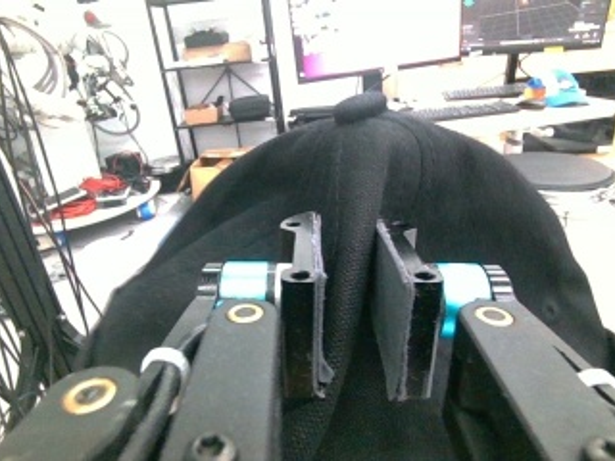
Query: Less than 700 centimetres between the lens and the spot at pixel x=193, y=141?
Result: Yes
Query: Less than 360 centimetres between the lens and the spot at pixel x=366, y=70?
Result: Yes
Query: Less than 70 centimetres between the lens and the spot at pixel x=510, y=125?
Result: No
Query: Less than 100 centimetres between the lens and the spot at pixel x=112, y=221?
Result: No
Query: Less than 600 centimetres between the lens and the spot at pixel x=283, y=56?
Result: Yes
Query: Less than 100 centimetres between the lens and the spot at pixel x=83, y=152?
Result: No
